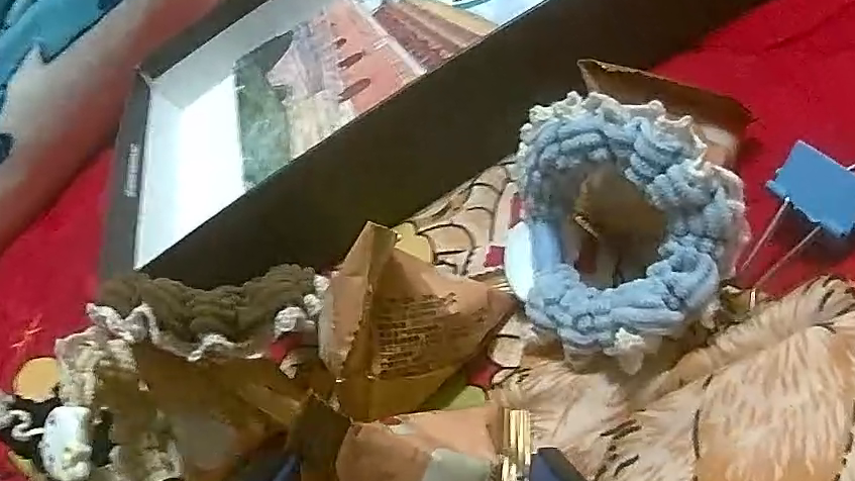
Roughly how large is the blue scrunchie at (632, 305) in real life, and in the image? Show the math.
Real size ≈ 5.7 cm
Edges: (591, 355), (647, 103)
Size in pixels = √((647 − 591)² + (355 − 103)²) = 258 px
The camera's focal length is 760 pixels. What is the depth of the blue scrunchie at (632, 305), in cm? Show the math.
Distance = focal length × real size / size in pixels = 760 × 5.7 / 258 = 16.8 cm
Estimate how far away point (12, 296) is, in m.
0.381
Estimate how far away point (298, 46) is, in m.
0.375
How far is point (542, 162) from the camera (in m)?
0.176
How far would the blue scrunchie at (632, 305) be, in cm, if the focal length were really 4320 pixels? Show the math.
Distance = focal length × real size / size in pixels = 4320 × 5.7 / 258 = 95.4 cm
